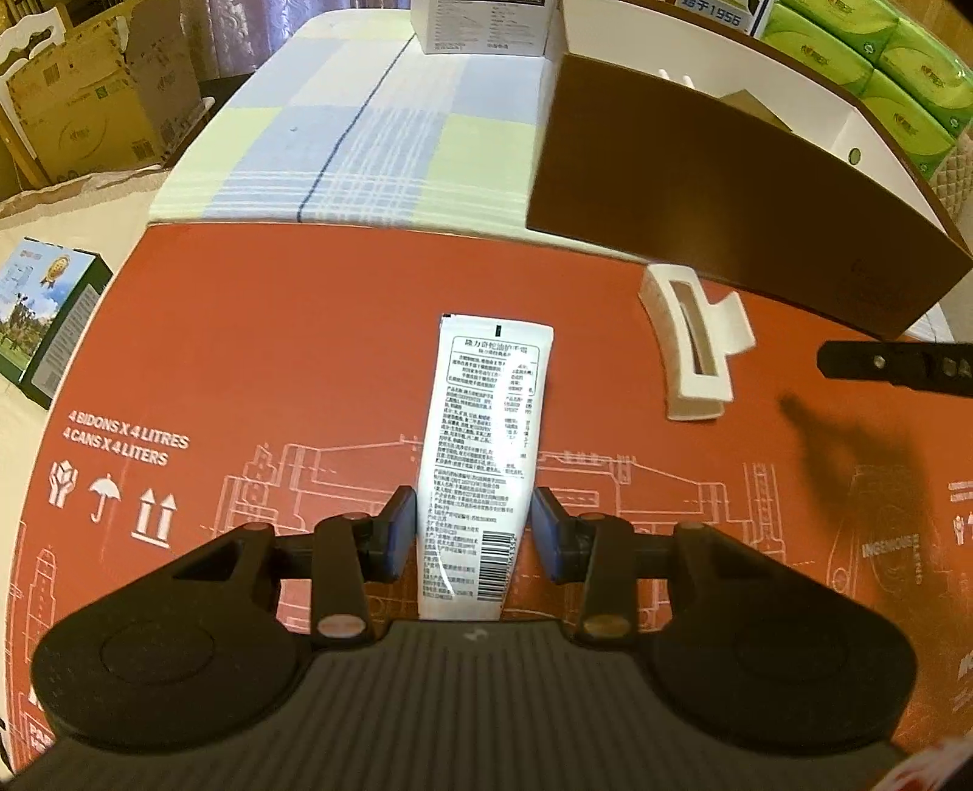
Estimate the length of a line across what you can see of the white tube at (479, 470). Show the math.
Real size ≈ 4.0 cm
Edge pixels: (421, 463), (533, 478)
Apparent size = √((533 - 421)² + (478 - 463)²) = 113 px
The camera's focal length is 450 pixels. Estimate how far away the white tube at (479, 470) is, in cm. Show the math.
Distance = focal length · real size / apparent size = 450 · 4.0 / 113 = 15.9 cm
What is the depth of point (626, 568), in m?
0.079
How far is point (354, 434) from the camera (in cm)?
20.0
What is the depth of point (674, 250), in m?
0.257
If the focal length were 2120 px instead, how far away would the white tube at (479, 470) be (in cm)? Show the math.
Distance = focal length · real size / apparent size = 2120 · 4.0 / 113 = 75.0 cm
